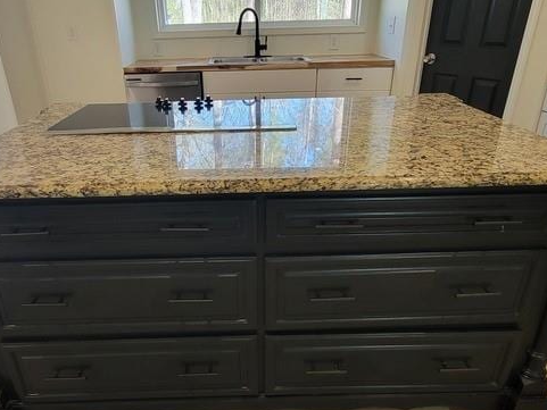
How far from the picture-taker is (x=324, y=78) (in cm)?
352

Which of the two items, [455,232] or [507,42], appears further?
[507,42]

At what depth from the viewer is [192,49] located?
396 centimetres

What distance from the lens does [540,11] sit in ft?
9.01

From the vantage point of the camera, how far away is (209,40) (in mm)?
3950

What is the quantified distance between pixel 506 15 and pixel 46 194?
3.11 meters

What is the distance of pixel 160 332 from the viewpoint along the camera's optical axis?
1274 millimetres

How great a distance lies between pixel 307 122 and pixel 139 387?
3.67ft

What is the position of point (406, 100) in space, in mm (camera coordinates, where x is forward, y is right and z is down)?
(1956, 609, -480)

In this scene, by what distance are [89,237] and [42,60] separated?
2.94 m

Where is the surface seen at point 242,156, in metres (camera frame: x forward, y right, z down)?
(1.19, -0.09, -0.14)

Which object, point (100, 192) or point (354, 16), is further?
point (354, 16)

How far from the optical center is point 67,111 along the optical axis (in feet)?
5.87

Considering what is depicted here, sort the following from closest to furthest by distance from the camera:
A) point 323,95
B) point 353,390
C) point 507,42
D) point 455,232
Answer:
point 455,232, point 353,390, point 507,42, point 323,95

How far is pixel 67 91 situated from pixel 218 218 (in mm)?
3020

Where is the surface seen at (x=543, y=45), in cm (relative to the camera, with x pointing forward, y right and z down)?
(278, 171, -101)

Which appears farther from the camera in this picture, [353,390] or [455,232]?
[353,390]

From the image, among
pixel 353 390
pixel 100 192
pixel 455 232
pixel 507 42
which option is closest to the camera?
pixel 100 192

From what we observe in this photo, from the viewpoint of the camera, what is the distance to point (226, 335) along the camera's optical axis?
4.25ft

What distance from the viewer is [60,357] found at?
1.27 meters

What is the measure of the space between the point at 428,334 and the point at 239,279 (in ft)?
2.11

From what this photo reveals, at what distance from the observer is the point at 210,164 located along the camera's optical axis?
1.13 metres

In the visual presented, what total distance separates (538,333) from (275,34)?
11.3 ft
